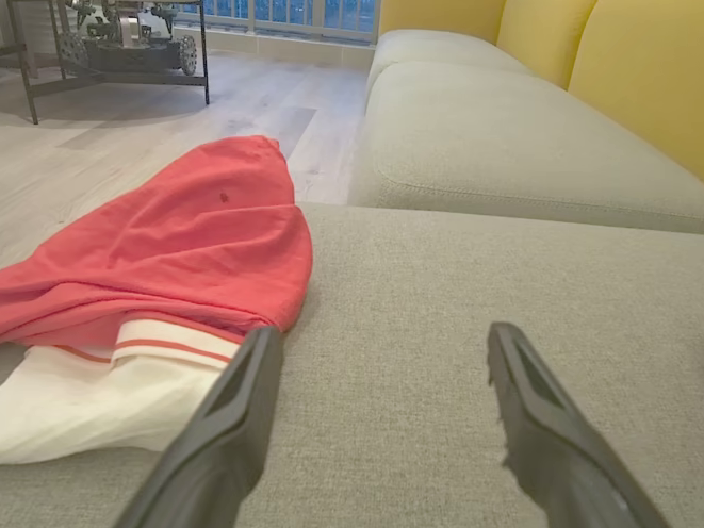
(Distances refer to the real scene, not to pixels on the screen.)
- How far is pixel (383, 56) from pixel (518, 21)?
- approx 71.2 cm
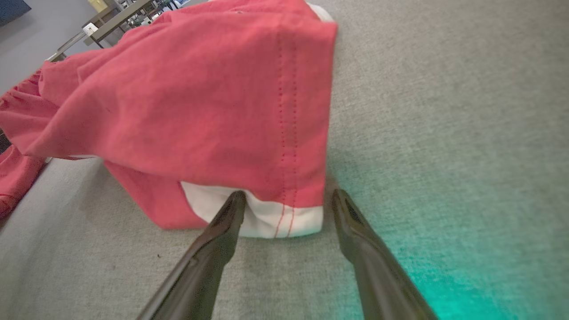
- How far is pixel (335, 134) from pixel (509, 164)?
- approx 7.0 cm
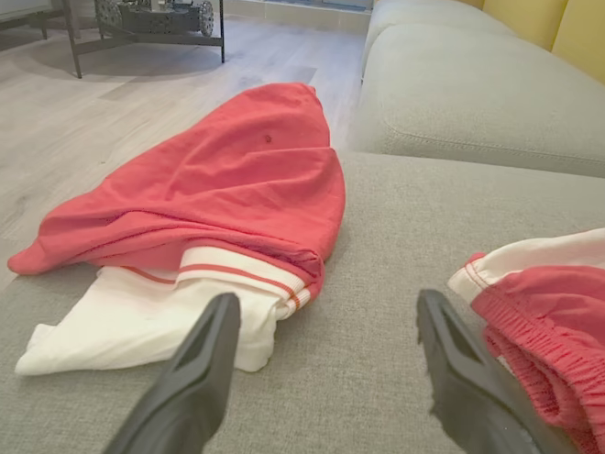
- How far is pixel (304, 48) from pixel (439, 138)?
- approx 218.8 cm
